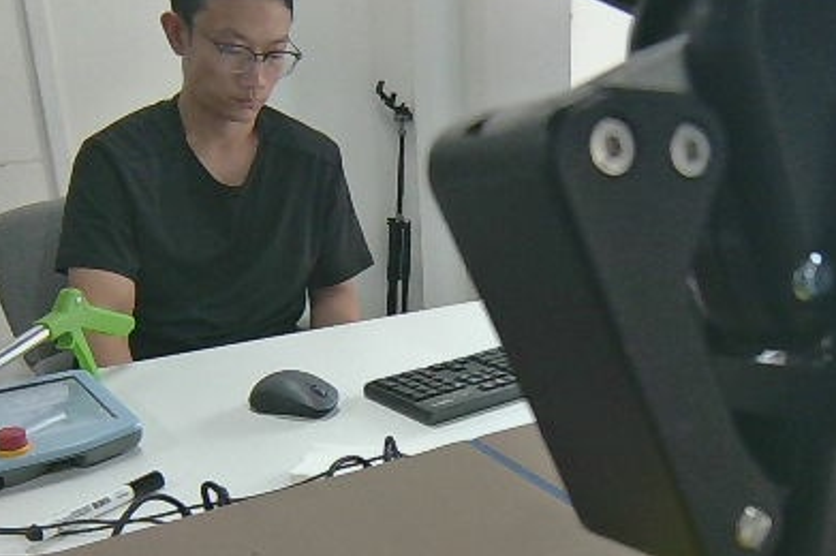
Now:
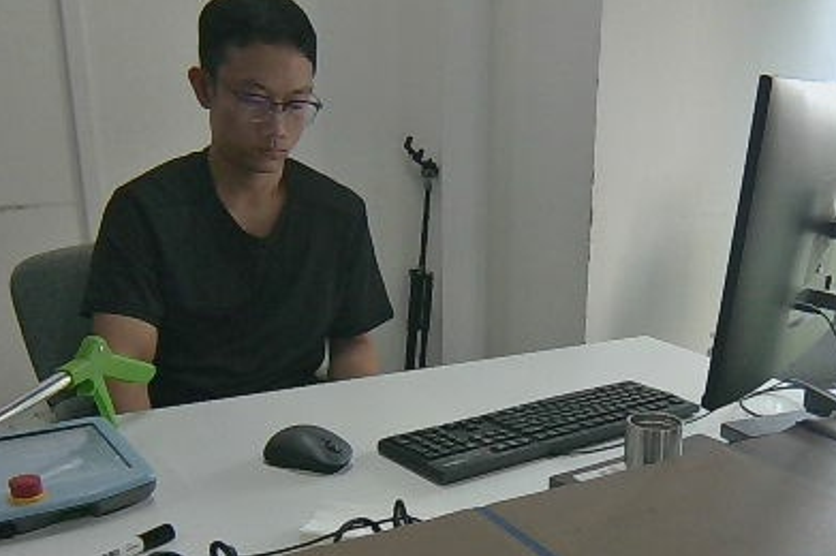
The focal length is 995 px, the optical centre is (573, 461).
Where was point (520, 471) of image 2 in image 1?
[510, 407]
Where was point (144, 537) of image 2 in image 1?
[133, 485]
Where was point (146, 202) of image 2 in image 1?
[116, 154]
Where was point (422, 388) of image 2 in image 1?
[405, 331]
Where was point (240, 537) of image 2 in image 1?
[230, 479]
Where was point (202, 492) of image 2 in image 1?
[189, 440]
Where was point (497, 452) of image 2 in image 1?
[485, 390]
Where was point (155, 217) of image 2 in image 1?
[126, 169]
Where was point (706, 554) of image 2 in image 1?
hidden
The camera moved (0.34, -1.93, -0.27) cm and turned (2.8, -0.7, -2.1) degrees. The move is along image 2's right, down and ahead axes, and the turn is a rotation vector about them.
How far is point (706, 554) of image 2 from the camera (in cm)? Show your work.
Match in image 1: hidden, so can't triangulate
Depth ~ 76.6 cm
